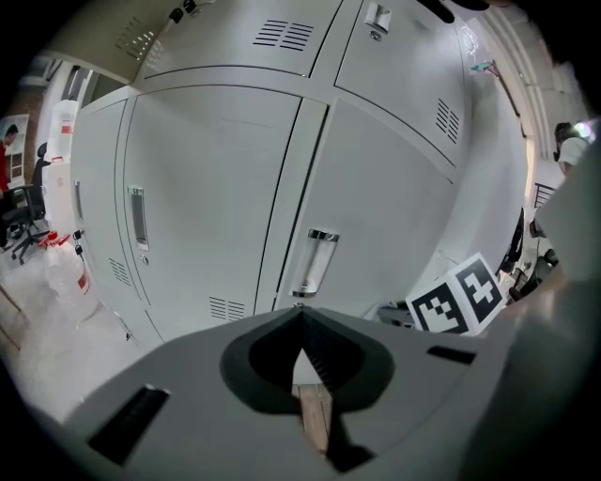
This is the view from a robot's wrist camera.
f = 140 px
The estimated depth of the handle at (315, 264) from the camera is 18 cm.
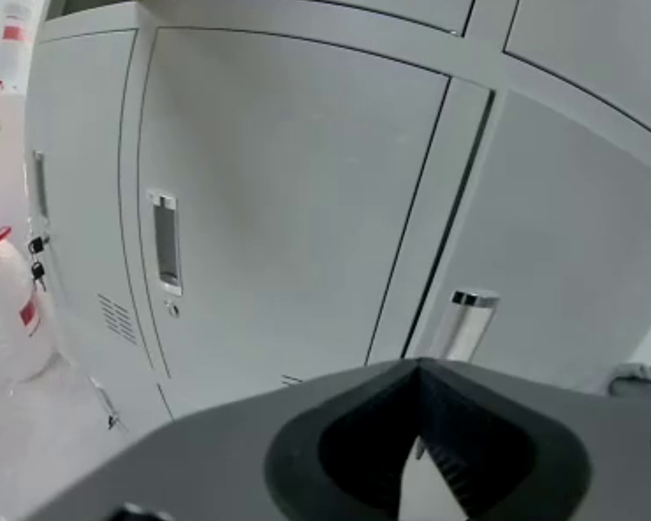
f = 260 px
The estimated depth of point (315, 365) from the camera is 27 cm.
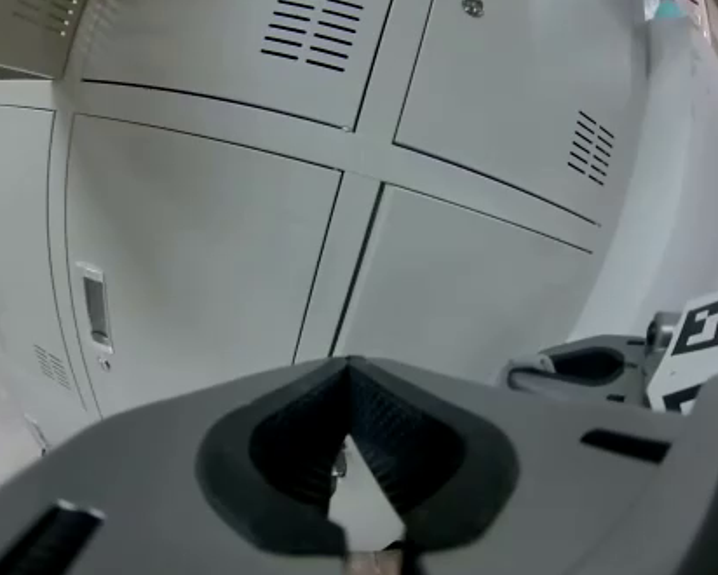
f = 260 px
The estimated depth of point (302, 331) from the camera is 24 cm.
